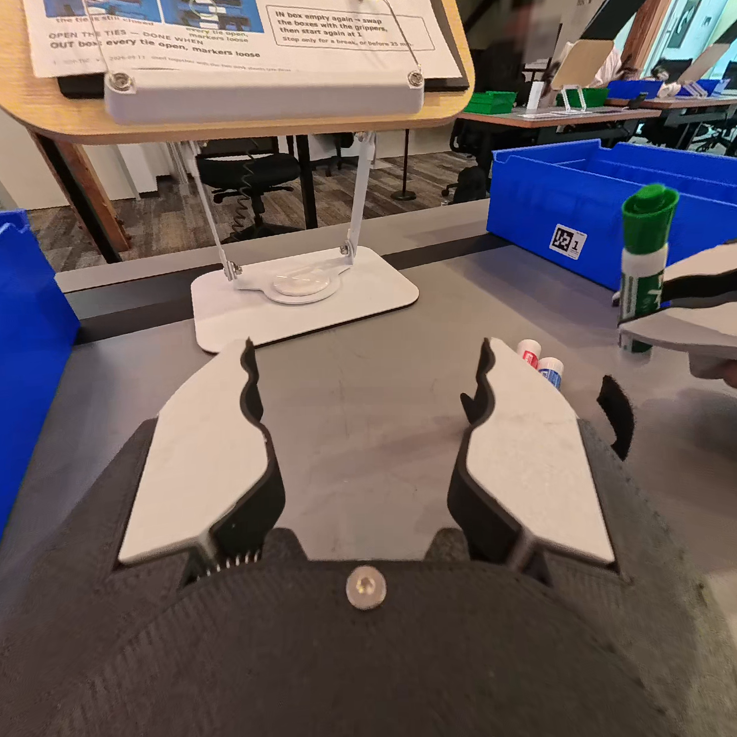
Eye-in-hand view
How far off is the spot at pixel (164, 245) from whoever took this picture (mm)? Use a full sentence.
Looking through the camera, the spot at pixel (164, 245) is about 2259 mm away.
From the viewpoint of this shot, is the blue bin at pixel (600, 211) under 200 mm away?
Nope
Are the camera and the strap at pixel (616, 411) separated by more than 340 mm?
Nope
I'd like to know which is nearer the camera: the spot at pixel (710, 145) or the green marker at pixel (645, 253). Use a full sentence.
Of the spot at pixel (710, 145) and the green marker at pixel (645, 253), the lower depth value goes to the green marker at pixel (645, 253).
